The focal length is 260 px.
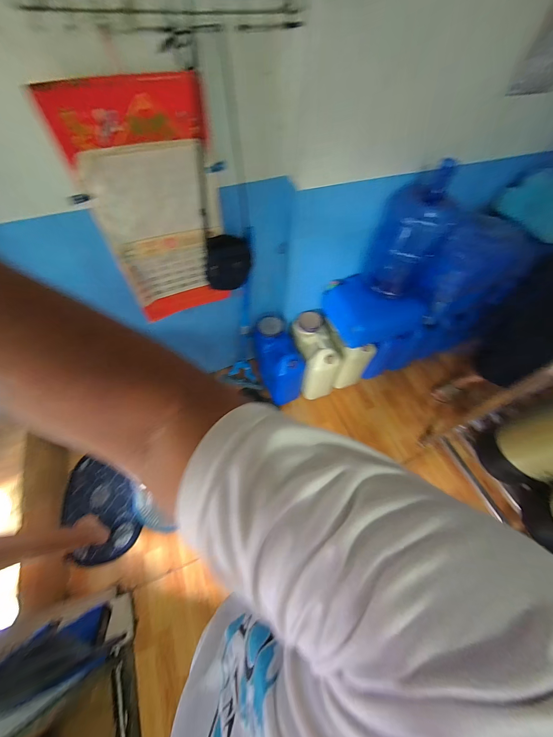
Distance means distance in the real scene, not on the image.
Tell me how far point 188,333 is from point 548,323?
144.6cm

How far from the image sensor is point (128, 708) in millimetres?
915

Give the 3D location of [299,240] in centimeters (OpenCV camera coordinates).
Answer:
(9.0, -50.0, 102.1)

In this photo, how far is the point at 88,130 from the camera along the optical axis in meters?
0.581

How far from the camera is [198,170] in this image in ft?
2.332

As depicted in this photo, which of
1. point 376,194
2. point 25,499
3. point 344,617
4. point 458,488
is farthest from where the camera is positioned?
point 458,488

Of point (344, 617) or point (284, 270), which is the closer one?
point (344, 617)

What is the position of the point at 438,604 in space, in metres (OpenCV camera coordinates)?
(0.062, 0.090, 0.102)

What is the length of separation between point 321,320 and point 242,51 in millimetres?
908

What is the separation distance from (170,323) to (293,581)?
3.795 feet

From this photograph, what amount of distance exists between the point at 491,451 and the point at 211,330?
1388 millimetres

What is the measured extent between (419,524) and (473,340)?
60.17 inches

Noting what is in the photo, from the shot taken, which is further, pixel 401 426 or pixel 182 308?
pixel 401 426

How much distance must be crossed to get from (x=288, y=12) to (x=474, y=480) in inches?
61.56

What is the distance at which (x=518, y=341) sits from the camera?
113.5 cm

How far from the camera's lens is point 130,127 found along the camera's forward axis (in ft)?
2.015

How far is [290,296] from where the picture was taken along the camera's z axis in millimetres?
1249

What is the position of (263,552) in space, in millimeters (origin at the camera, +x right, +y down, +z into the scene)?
(-7, 92, 133)

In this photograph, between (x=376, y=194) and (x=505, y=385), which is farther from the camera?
(x=505, y=385)

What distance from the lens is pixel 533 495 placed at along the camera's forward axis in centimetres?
109.3

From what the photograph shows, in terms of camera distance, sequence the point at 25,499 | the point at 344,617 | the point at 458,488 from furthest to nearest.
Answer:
the point at 458,488, the point at 25,499, the point at 344,617

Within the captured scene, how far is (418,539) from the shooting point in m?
0.118

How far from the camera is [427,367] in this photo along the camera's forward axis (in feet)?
5.102
